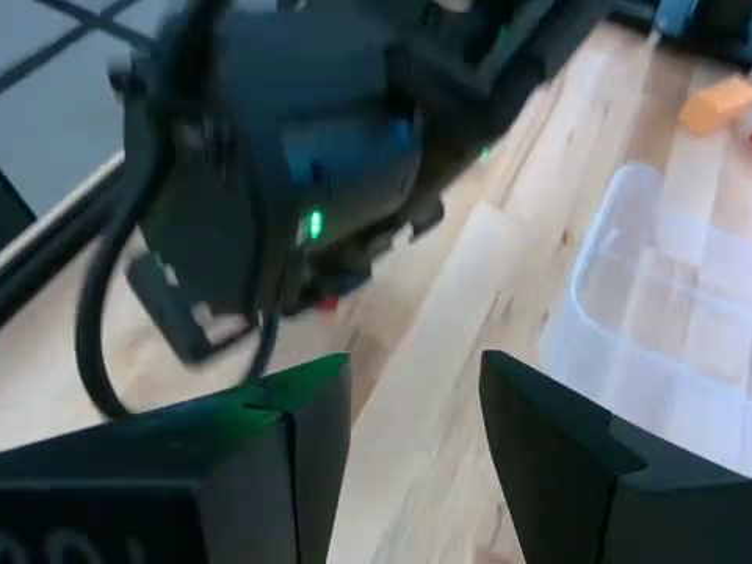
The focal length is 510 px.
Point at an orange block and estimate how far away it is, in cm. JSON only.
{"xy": [719, 102], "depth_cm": 45.5}
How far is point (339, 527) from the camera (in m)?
0.273
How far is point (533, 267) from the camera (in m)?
0.376
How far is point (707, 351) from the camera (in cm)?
35.0
